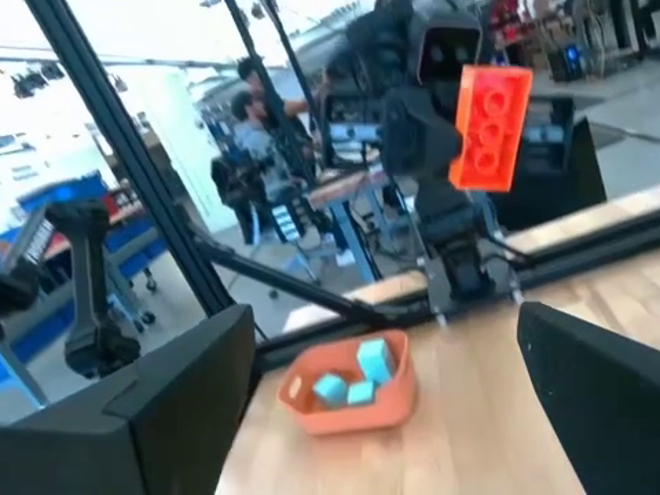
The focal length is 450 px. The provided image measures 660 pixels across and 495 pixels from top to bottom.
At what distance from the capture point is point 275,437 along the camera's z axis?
21.43 inches

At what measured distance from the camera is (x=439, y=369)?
0.53 meters

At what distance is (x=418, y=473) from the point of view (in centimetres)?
40.5

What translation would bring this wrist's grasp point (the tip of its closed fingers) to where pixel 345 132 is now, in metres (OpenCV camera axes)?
(-0.003, -0.107, 0.238)

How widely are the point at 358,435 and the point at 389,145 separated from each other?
33.0 centimetres

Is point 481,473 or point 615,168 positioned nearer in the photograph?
point 481,473

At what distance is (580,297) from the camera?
52.7 centimetres

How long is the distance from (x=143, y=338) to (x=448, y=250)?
137.06 inches

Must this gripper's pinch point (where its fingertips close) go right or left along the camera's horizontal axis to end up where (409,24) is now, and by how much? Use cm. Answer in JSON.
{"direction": "right", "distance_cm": 4.9}

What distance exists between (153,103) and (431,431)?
5.08 meters

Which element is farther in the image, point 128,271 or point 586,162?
point 128,271

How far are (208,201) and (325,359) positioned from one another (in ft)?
16.02

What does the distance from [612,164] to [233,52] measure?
385.3 cm

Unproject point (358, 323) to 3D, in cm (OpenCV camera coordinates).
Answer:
(4.3, 11.4, 66.8)

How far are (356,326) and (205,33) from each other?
4859mm

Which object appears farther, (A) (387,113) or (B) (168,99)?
(B) (168,99)

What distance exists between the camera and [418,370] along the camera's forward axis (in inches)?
21.24

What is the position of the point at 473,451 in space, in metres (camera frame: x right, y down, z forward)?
(0.132, 0.186, 0.400)

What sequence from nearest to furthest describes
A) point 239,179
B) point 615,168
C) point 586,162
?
point 239,179
point 586,162
point 615,168

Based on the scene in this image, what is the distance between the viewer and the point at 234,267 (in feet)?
2.10

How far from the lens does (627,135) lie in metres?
3.30

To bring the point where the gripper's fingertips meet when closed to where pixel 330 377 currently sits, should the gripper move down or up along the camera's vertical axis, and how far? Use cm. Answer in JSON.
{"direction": "down", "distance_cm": 14.2}

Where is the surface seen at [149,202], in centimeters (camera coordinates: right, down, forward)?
(-24.7, -6.2, 62.1)

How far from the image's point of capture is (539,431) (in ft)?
1.27

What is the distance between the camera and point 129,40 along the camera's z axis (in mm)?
4467

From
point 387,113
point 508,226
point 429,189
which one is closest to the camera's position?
point 387,113

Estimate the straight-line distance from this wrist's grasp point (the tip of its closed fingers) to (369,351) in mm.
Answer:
410
